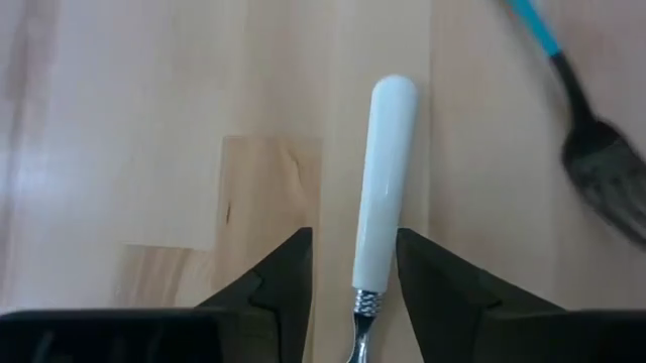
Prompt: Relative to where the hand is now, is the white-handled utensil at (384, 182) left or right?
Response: right

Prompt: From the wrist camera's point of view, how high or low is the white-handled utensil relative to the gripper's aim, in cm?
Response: 1.2 up

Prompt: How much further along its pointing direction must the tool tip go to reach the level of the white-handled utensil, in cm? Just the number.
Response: 2.6

